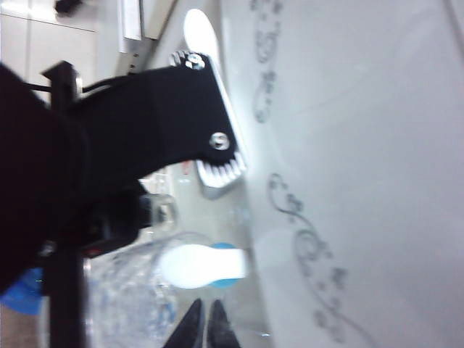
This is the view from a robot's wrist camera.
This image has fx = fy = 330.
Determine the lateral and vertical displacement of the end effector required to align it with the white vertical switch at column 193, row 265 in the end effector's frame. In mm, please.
The in-plane displacement from the gripper axis to the white vertical switch at column 193, row 265 amounts to 12 mm left and 39 mm down.
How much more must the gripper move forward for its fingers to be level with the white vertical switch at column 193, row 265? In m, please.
About 0.049 m.
